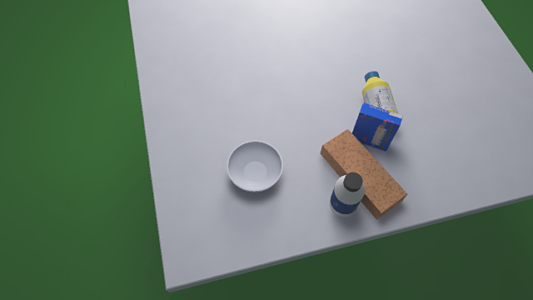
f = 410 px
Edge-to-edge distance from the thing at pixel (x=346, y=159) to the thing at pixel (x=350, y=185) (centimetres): 0.5
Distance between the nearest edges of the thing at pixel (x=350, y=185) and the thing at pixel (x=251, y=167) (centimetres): 9.9
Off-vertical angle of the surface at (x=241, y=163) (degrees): 60
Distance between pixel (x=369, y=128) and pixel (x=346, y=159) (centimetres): 7.3
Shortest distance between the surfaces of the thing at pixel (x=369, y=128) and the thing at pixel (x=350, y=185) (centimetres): 11.3
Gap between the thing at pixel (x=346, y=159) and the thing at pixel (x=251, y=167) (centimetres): 8.2
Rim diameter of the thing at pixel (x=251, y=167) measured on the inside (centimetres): 10.0
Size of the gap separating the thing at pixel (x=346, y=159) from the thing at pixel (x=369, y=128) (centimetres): 0.7
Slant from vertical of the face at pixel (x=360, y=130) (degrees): 0
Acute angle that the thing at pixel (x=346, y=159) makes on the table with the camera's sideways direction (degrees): 55
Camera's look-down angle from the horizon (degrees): 62
